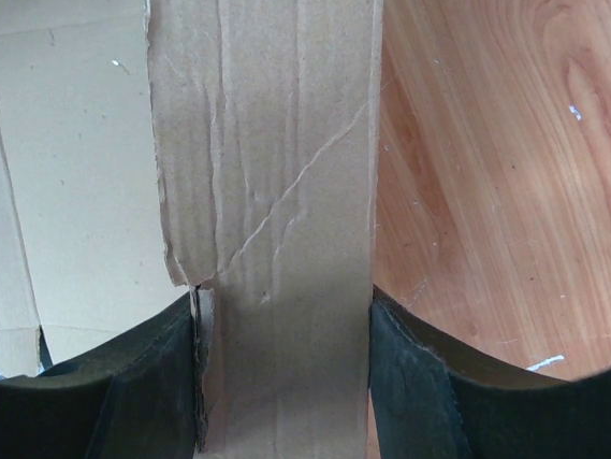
**How much distance separates the camera from the point at (284,370) in centimeters?**
roughly 12.0 centimetres

**Please determine how far apart the point at (604,189) and the point at (257,341) are. Measure in centimeters.**
roughly 22.6 centimetres

**Which one is deeper in the image, the point at (257,341) or the point at (56,122)?**
the point at (56,122)

